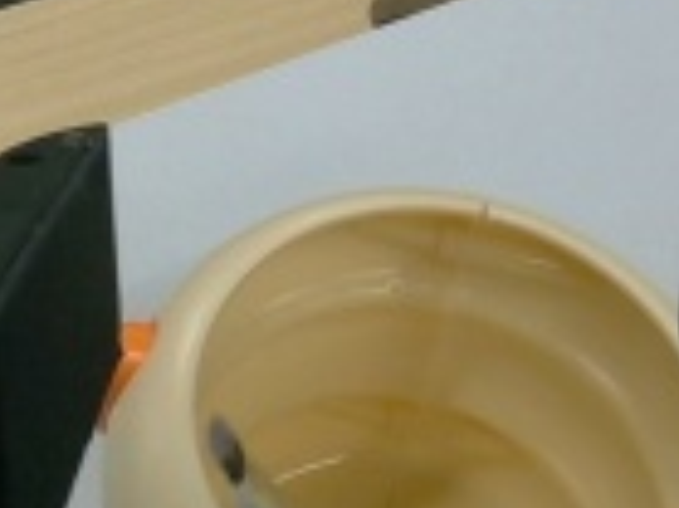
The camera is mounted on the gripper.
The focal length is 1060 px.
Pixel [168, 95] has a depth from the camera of 0.37 meters.
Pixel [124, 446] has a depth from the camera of 0.16 meters.
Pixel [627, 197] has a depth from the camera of 0.34 meters.
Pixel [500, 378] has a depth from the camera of 0.22 meters.
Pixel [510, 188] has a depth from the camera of 0.33 meters.
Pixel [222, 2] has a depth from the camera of 0.41 meters.
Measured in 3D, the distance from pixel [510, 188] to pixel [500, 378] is 0.12 meters.
